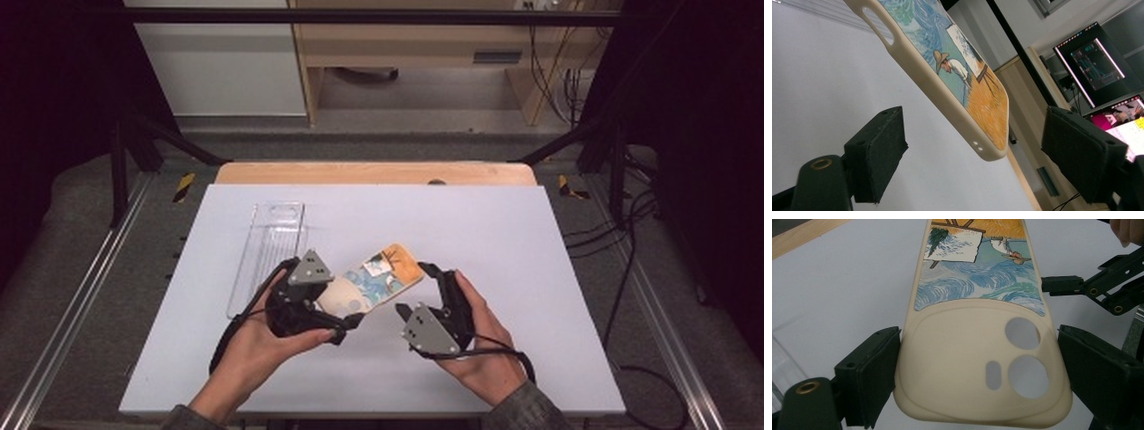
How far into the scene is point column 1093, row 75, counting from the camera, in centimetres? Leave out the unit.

153.1

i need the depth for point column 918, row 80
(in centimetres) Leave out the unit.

8.8

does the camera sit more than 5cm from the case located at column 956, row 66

yes

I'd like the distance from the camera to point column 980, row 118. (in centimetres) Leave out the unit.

10.4

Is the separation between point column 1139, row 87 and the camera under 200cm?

yes

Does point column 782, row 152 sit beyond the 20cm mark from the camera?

no

